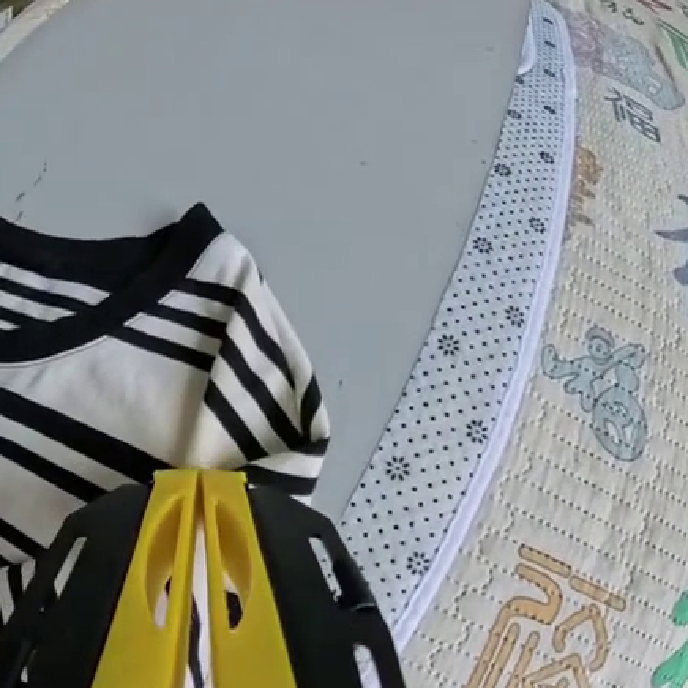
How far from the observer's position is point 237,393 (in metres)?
0.190

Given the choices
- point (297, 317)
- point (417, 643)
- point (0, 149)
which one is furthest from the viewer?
point (0, 149)

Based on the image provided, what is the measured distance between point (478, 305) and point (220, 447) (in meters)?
0.159

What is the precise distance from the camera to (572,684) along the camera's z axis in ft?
0.582

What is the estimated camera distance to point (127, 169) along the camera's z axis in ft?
0.901

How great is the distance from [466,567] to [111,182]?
0.311m

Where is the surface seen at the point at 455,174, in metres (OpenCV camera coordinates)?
(0.074, -0.109, 0.288)

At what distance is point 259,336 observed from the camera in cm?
20.5

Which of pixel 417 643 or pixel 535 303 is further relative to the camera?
pixel 535 303

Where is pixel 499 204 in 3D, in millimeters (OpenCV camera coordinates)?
(99, -90, 283)

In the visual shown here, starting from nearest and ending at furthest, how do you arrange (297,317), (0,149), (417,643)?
(417,643) → (297,317) → (0,149)

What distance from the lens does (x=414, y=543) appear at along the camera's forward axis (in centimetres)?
19.6

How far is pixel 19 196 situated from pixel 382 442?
0.976ft

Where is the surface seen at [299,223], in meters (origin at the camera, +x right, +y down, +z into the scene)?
(-0.023, -0.070, 0.260)

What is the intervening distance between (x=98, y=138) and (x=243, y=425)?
0.840ft

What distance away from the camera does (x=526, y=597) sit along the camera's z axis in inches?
7.69

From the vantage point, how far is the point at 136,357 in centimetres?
21.3

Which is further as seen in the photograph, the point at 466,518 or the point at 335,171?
the point at 335,171

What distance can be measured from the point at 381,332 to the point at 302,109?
0.177 meters

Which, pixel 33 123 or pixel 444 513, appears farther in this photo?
pixel 33 123

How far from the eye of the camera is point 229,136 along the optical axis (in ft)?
0.952

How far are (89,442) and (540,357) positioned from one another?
248 millimetres

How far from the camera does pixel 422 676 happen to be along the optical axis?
0.176 meters
